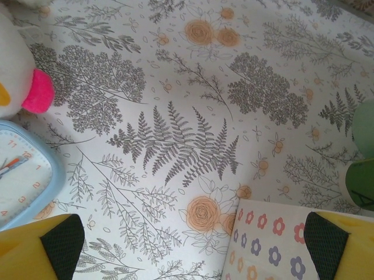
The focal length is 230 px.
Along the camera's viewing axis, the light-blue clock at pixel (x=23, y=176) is 20.6 centimeters out.
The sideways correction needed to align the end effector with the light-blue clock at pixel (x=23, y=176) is 15.4 centimeters left.
